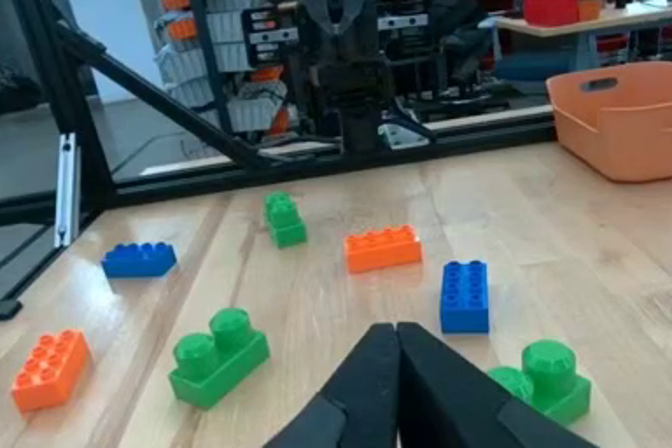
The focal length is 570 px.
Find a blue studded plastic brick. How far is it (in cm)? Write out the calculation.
Position in the image: (464, 296)
Opposite edges: (441, 297), (487, 297)
Span in the image = 487 - 441 = 46 px
True span ≈ 3.0 cm
Distance = focal length * true span / span in the image = 570 * 3.0 / 46 = 37.2 cm
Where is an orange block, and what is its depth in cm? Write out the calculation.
Position in the image: (48, 375)
Opposite edges: (31, 410), (71, 331)
Span in the image = sqrt((71 - 31)^2 + (410 - 331)^2) = 89 px
True span ≈ 6.2 cm
Distance = focal length * true span / span in the image = 570 * 6.2 / 89 = 39.7 cm
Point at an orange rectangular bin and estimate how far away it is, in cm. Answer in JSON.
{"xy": [646, 114], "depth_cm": 51.3}
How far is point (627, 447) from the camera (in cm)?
27.6
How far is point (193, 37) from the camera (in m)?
2.93
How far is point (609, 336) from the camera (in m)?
0.35
